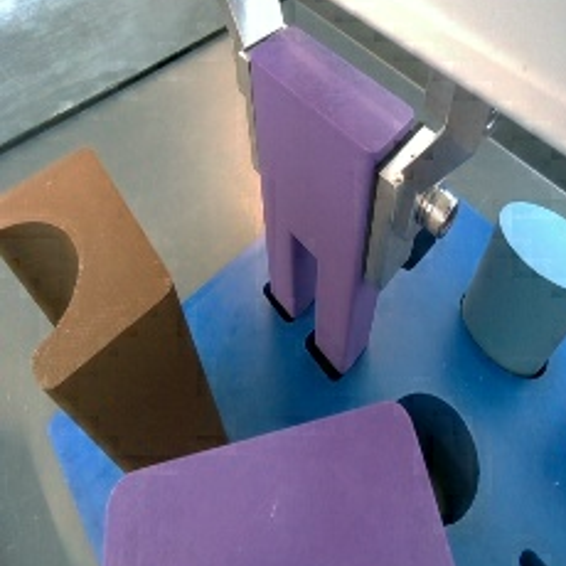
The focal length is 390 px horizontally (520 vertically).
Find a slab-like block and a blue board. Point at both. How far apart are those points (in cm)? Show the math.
Slab-like block: at (340, 505), depth: about 6.0 cm
Blue board: at (542, 488), depth: about 15.8 cm
Difference in the image plane: about 10.0 cm
Depth difference = 15.8 - 6.0 = 9.8 cm
Distance = sqrt(difference in the image plane^2 + depth difference^2) = sqrt(10.0^2 + 9.8^2) = 14.0 cm
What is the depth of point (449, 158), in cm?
10.0
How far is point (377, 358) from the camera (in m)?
0.185
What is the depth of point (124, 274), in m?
0.082
